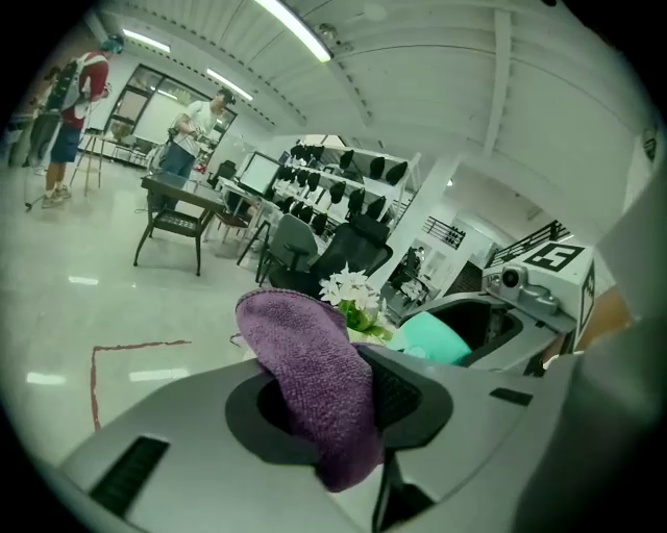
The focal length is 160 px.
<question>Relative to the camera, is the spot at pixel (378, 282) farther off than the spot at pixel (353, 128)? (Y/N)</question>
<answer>N</answer>
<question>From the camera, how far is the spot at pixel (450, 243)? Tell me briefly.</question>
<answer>It's roughly 6.29 m from the lens.</answer>
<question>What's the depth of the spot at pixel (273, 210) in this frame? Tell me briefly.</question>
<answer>Approximately 2.08 m.</answer>
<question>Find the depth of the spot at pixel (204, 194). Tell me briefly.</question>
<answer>Depth: 0.93 m.</answer>
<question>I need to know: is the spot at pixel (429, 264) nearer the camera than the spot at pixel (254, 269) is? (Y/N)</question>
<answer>N</answer>
